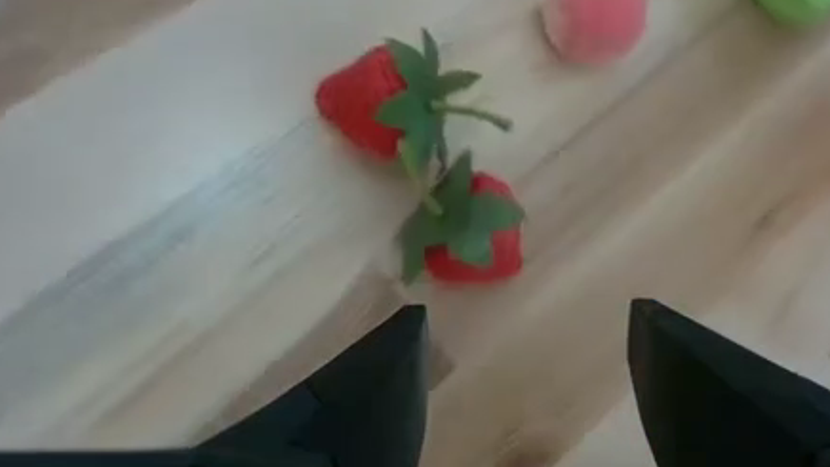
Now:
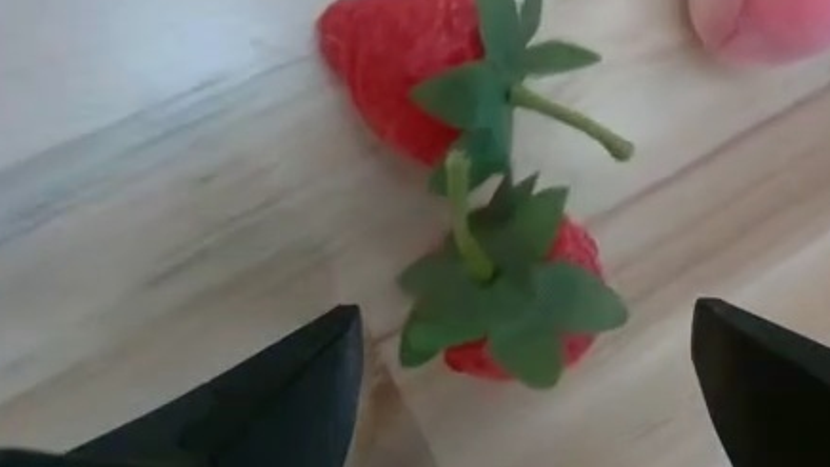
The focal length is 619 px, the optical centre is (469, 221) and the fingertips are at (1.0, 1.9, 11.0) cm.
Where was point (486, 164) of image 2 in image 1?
[425, 149]
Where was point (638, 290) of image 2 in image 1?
[561, 223]
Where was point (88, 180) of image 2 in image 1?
[198, 215]
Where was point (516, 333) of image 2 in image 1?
[463, 238]
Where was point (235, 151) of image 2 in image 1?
[281, 181]
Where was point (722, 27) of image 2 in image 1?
[567, 44]
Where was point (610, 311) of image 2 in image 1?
[516, 215]
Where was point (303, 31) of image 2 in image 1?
[307, 102]
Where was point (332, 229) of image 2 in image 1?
[350, 216]
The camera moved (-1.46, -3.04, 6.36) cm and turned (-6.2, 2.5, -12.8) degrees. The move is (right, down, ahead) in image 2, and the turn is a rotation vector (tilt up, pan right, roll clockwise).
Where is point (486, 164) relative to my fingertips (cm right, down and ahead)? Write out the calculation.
Same point in image 1: (425, 149)
Lens distortion: small
With the camera's turn undone = (425, 149) rotated by (6.2, -2.5, 12.8) degrees = (422, 69)
Shift in y = 69 - 164 = -95 px
Pixels from centre = 69 - 221 = -152 px
Depth = (focal length × move down - pixels from centre × move ahead) / shift = (619 × (-3.04) - (-152) × 6.36) / (-95) = (-1881.76 - (-966.72)) / (-95) = -915.04 / (-95) = 9.6 cm
Right of the camera = (x - centre x) × depth / focal length = (486 - 469) × 9.6 / 619 = 0.3 cm
Down from the camera = (y - centre y) × depth / focal length = (164 - 221) × 9.6 / 619 = -0.9 cm
Offset = (right, down, depth) - fingertips = (0.3, -0.9, 9.6) - (1.0, 1.9, 11.0) = (-0.7, -2.8, -1.4) cm
Would the fingertips close on that exact spot? no
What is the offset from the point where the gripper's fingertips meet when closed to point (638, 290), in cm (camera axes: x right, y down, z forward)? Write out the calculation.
Same point in image 1: (561, 223)
Lens distortion: small
With the camera's turn undone = (561, 223) rotated by (6.2, -2.5, 12.8) degrees = (539, 174)
Shift in y = 174 - 290 = -116 px
Pixels from centre = 174 - 221 = -47 px
Depth = (focal length × move down - pixels from centre × move ahead) / shift = (619 × (-3.04) - (-47) × 6.36) / (-116) = (-1881.76 - (-298.92)) / (-116) = -1582.84 / (-116) = 13.6 cm
Right of the camera = (x - centre x) × depth / focal length = (638 - 469) × 13.6 / 619 = 3.7 cm
Down from the camera = (y - centre y) × depth / focal length = (290 - 221) × 13.6 / 619 = 1.5 cm
Offset = (right, down, depth) - fingertips = (3.7, 1.5, 13.6) - (1.0, 1.9, 11.0) = (2.7, -0.4, 2.6) cm
Would the fingertips close on that exact spot? no
